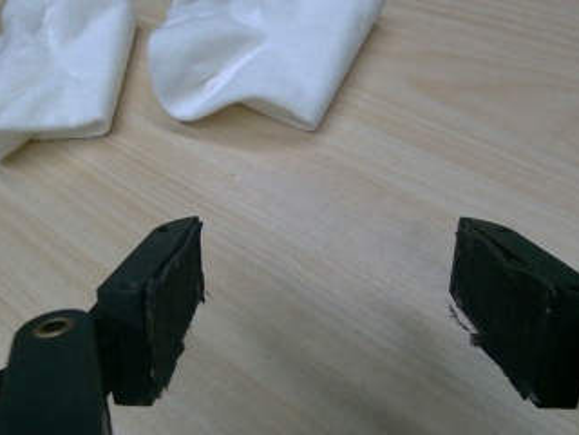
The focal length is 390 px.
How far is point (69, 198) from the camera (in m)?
0.16
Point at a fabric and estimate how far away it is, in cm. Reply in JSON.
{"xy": [259, 53], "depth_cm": 16.5}
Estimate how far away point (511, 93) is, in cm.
16.4
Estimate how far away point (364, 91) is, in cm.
17.2
